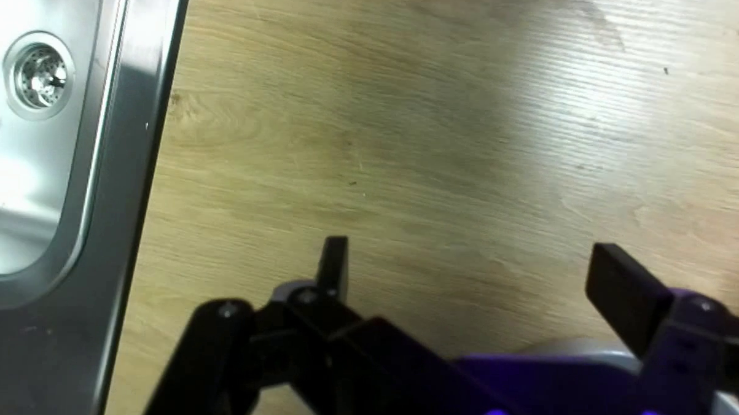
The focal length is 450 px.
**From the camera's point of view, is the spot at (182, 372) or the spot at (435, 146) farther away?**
The spot at (435, 146).

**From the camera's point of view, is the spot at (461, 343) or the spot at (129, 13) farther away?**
The spot at (129, 13).

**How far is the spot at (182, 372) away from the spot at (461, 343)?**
About 267 millimetres.

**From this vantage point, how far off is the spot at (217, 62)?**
About 359 millimetres.

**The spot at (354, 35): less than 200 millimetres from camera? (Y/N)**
N.

